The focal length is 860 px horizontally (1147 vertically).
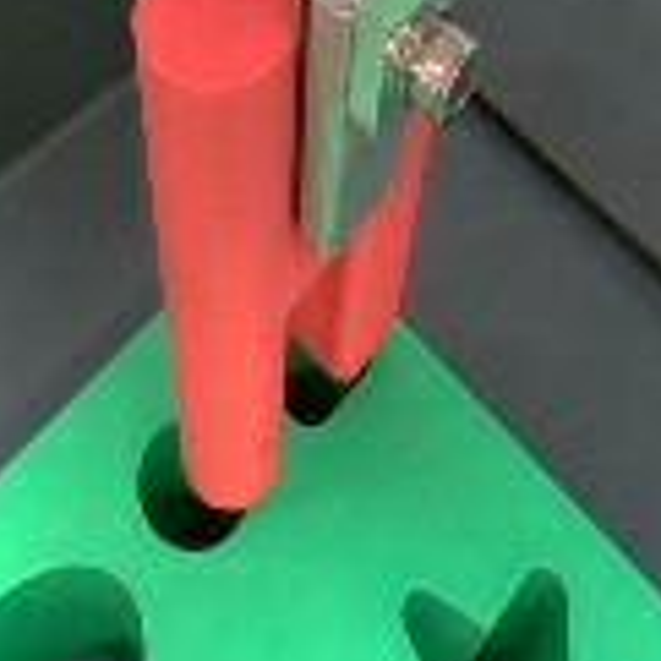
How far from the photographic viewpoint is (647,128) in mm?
306

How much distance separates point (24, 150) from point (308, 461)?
6.06 inches

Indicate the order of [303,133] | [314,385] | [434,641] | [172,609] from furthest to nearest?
1. [314,385]
2. [434,641]
3. [172,609]
4. [303,133]

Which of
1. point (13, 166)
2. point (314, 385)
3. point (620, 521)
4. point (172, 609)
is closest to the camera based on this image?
point (172, 609)

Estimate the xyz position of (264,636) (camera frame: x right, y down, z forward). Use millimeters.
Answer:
(-15, 51, 189)

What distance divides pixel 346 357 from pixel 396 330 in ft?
0.144

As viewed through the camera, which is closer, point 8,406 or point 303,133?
point 303,133

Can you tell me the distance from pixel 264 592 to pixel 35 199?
15.3 centimetres

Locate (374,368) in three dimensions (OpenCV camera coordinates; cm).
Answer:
(1.1, 0.7, 22.3)

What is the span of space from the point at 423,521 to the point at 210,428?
2.59 inches

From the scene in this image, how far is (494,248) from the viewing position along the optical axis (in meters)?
0.310

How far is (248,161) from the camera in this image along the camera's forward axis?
119 mm

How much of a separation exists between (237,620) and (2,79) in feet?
0.557

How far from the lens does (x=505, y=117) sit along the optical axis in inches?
12.94

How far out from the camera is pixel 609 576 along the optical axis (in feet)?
0.683

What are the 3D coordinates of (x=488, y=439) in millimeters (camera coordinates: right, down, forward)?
(39, 20, 219)

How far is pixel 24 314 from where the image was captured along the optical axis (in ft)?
0.885

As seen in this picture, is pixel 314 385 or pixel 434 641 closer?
pixel 434 641

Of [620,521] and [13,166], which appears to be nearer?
[620,521]

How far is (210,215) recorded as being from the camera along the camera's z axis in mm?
125

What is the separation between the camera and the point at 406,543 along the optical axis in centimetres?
20.3

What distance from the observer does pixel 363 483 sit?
20.8 centimetres

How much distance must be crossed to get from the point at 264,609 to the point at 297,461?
2.9cm
